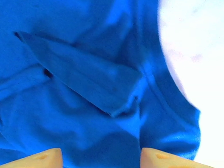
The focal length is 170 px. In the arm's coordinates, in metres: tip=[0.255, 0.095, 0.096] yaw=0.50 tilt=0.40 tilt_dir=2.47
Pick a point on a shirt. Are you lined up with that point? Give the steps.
Shirt: at (83, 82)
Going straight down, the gripper lands at: (112, 121)
Offset right in the image ≈ -0.031 m
Offset up in the image ≈ 0.039 m
Image right, in the arm's axes = (cos(yaw), sin(yaw)) = (cos(0.50), sin(0.50)) = (0.878, 0.479)
Image up, in the arm's axes = (-sin(yaw), cos(yaw)) = (-0.479, 0.878)
Move = offset right × image right + offset up × image up = -0.031 × (0.878, 0.479) + 0.039 × (-0.479, 0.878) = (-0.046, 0.019) m
Target = tip + move = (0.255, 0.095) + (-0.046, 0.019) = (0.209, 0.114) m
Length of the move = √((-0.046)² + 0.019²) = 0.050 m
Lined up (within 0.02 m)? 0.050 ≥ 0.02, so no
